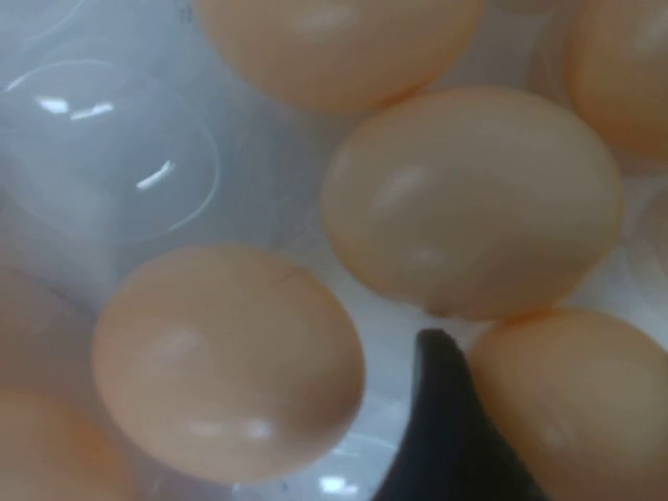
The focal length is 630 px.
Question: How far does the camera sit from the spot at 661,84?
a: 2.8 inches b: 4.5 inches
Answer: b

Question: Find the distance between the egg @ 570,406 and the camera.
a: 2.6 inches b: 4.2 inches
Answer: b

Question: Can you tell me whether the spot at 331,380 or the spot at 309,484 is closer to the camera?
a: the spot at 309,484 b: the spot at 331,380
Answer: b

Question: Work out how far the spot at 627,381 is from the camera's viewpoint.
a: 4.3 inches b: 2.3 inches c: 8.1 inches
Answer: a

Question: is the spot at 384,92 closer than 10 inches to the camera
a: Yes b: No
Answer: a

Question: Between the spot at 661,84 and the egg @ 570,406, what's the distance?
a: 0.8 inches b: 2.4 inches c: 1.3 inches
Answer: b

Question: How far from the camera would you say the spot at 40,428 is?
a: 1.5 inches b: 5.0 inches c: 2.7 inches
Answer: b

